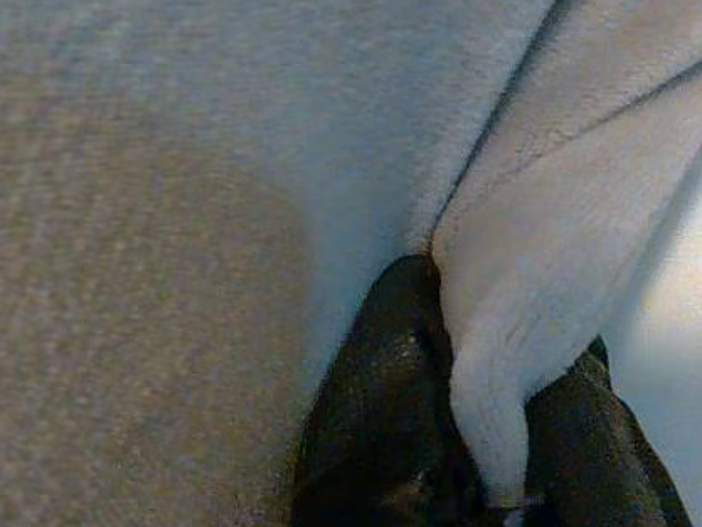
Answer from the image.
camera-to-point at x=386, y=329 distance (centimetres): 6.9
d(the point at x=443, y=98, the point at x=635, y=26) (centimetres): 2.6
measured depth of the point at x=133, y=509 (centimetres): 6.3
